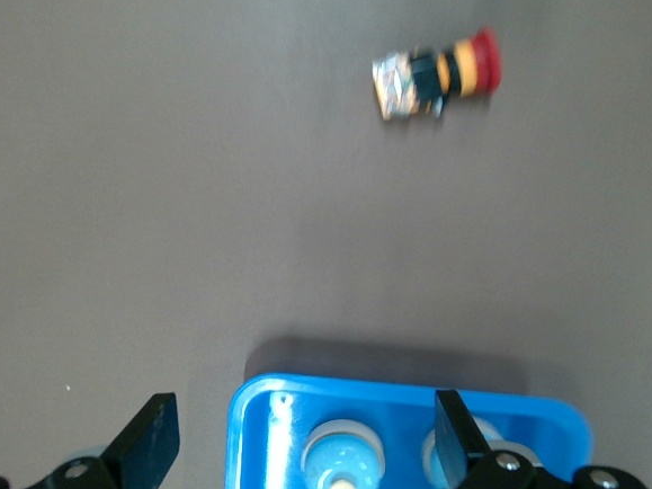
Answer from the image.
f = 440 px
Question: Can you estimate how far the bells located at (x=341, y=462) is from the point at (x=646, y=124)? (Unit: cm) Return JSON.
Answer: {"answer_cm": 31.9}

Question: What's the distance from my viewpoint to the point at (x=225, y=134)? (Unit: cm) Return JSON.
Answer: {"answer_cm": 31.0}

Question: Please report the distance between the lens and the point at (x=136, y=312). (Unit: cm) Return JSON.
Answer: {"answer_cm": 34.0}

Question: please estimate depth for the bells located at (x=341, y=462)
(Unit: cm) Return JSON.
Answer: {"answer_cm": 31.0}

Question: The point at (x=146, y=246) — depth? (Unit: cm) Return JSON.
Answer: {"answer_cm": 32.9}

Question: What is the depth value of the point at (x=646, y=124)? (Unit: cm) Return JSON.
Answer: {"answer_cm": 29.4}

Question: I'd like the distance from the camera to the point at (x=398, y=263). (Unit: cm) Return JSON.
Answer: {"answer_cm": 32.1}

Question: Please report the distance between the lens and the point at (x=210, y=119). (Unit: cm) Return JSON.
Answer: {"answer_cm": 30.9}

